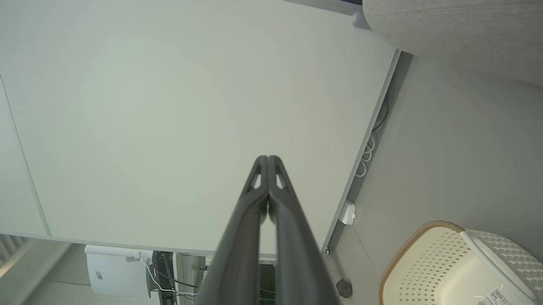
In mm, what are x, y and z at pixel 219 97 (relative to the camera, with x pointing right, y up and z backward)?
(-153, 161, -631)

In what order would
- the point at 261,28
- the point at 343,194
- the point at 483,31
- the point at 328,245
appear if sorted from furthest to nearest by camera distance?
the point at 328,245 > the point at 343,194 > the point at 261,28 > the point at 483,31

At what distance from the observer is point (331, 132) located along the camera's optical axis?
28.10 inches

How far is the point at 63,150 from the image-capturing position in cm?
65.3

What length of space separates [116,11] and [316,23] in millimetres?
528

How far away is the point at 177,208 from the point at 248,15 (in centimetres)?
69.9

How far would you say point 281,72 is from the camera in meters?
0.616

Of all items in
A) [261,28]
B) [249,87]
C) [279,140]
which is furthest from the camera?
[279,140]

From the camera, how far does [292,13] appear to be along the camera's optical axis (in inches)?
21.82

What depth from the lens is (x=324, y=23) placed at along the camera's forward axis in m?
0.571

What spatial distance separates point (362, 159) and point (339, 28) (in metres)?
0.502

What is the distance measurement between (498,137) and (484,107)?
7.4cm

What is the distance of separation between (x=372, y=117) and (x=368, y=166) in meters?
0.214

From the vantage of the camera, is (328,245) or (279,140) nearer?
(279,140)

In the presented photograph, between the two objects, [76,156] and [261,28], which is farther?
[76,156]

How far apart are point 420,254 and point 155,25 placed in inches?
32.78

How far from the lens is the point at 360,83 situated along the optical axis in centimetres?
65.0

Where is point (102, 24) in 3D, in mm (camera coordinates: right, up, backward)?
(-440, 331, -523)

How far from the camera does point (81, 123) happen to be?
2.043ft

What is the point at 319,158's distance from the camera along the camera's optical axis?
0.751 m

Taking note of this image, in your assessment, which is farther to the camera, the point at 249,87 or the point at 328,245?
the point at 328,245

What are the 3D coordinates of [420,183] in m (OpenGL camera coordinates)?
(0.423, -0.093, -0.573)

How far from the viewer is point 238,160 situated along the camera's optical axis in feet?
2.386
